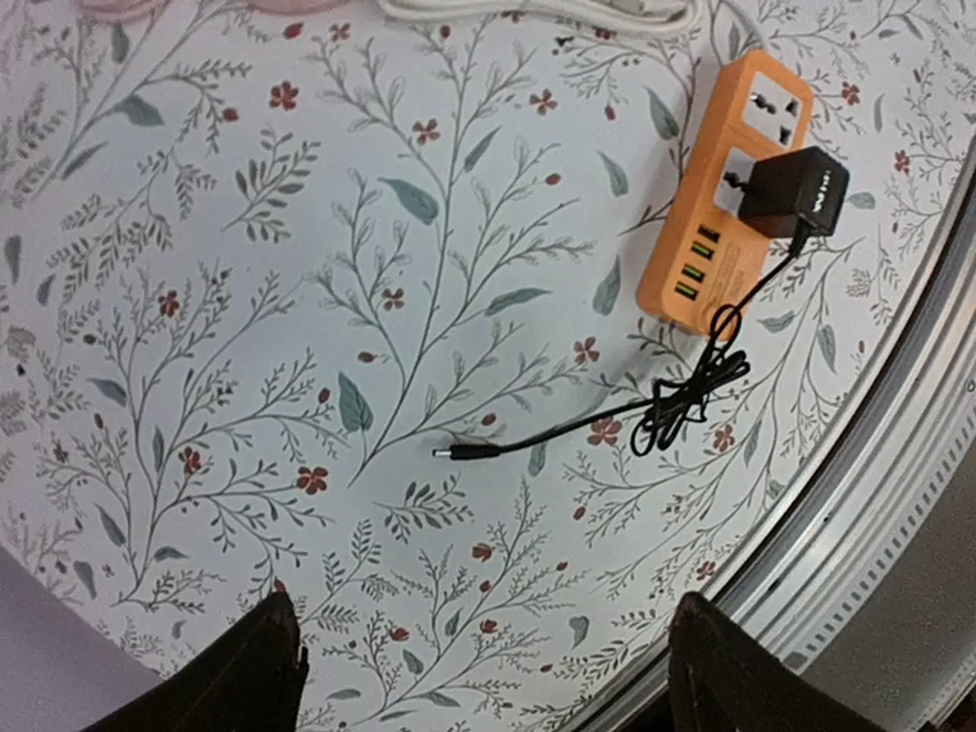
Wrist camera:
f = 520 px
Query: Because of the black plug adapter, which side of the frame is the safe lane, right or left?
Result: Left
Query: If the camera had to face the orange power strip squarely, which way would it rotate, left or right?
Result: Right
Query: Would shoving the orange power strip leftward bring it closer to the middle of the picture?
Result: Yes
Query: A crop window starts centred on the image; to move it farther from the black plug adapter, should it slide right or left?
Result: Left
